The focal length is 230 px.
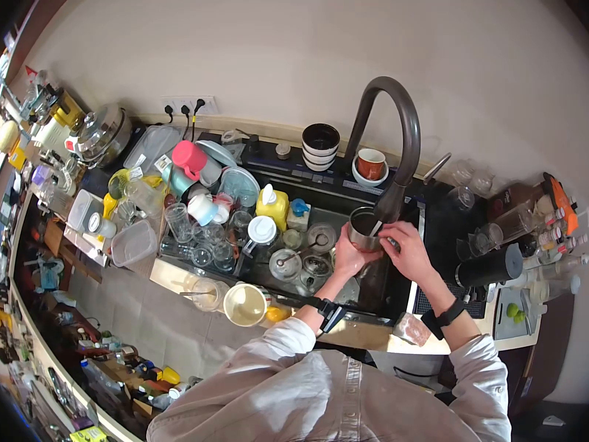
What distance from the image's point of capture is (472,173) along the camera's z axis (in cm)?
48.7

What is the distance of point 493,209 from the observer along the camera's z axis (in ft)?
1.784

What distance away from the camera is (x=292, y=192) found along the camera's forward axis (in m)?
0.735

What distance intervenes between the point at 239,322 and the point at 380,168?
0.505 m

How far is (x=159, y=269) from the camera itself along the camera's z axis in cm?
54.8

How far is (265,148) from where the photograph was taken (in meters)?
0.626

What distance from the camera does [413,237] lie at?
0.399 m

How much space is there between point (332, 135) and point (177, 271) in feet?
1.751

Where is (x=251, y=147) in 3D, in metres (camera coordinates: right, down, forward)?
(-0.126, -0.213, 0.625)

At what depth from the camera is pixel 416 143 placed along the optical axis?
27.1cm

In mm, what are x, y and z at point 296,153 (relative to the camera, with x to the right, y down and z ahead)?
(6, -199, 644)

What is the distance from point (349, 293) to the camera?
72.5cm

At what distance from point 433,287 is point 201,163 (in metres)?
0.626

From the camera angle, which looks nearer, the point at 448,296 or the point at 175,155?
the point at 448,296

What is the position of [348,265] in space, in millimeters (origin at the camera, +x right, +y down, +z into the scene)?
(116, 97, 473)

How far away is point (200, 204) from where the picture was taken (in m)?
0.515

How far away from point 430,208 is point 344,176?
0.301m

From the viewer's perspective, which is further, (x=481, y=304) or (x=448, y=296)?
(x=481, y=304)

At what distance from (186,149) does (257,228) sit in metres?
0.279

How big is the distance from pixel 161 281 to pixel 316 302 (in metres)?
0.434
